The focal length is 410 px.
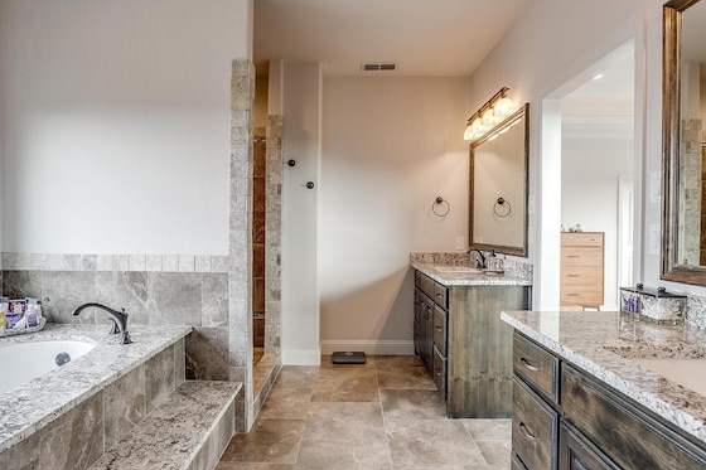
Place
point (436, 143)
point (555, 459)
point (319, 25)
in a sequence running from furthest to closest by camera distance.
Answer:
point (436, 143) → point (319, 25) → point (555, 459)

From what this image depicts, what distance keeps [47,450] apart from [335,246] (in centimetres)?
289

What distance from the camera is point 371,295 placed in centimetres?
411

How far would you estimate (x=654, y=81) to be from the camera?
156 centimetres

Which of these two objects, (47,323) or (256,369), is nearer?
(47,323)

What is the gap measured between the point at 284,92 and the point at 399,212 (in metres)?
1.56

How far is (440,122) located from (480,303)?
6.88ft

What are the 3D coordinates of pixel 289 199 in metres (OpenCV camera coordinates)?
(-0.58, -0.32, 3.79)

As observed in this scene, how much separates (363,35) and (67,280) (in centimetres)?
267

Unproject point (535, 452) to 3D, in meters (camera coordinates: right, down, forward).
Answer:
(0.62, 0.75, 1.39)

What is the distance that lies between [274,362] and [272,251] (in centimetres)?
96

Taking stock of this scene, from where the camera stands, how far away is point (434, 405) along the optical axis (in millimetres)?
2901

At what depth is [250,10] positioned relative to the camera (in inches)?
101

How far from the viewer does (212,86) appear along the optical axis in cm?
253

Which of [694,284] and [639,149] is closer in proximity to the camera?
[694,284]

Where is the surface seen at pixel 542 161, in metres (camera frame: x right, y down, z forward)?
(1.20, -0.46, 2.59)

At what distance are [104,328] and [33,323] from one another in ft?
1.23

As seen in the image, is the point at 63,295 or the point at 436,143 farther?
the point at 436,143

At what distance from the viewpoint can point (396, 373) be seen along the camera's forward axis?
11.6 feet

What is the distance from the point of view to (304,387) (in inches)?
128

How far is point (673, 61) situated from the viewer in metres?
1.47

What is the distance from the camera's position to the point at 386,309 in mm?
4114

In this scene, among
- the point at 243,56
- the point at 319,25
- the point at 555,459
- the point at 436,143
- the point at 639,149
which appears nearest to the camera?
the point at 555,459
